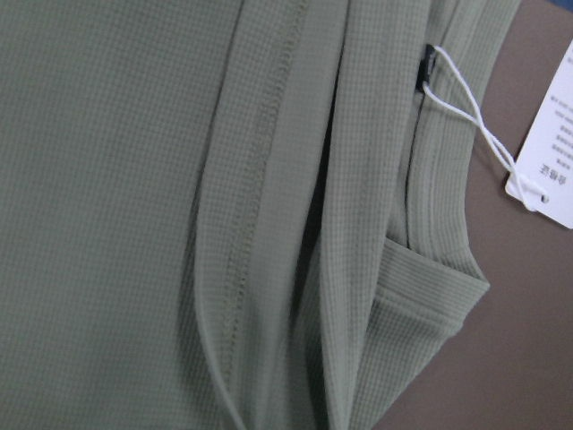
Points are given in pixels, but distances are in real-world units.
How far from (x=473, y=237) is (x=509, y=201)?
23mm

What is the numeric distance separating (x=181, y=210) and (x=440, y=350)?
124mm

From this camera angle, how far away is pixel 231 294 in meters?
0.158

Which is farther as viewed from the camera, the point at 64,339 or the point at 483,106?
the point at 483,106

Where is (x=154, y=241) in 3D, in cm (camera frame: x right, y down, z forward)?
(-5.0, 1.0, 15.4)

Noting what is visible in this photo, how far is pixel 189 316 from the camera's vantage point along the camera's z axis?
0.158m

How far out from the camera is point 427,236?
170 mm

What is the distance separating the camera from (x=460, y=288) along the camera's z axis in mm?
166

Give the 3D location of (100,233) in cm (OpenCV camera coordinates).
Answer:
(-6.8, 0.7, 15.0)

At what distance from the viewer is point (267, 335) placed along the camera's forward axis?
0.518 ft

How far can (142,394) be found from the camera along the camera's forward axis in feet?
0.512

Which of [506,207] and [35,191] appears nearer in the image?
[35,191]

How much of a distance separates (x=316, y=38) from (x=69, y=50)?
88 millimetres

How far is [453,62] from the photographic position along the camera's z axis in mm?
167

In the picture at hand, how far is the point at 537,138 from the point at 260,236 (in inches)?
4.99

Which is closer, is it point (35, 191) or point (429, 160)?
point (35, 191)

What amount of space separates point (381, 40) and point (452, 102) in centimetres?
3.9

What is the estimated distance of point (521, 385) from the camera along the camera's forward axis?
185 millimetres

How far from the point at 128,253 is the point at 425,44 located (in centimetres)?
14.0

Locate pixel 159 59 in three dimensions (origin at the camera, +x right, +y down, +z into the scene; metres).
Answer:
(-0.046, -0.056, 0.150)

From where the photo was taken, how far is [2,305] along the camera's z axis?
0.147 m
